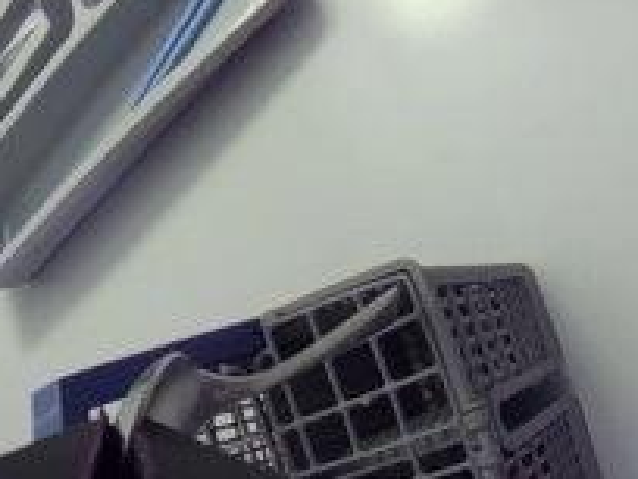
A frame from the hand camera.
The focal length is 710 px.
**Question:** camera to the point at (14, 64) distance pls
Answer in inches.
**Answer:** 20.3 inches

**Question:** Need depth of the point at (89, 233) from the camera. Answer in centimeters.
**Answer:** 49.6 centimeters

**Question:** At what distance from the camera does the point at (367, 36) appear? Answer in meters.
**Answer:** 0.361 meters

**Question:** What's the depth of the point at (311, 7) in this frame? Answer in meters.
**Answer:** 0.381 meters

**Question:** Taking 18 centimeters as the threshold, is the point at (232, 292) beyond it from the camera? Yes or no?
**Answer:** yes

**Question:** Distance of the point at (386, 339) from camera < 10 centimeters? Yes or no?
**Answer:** no

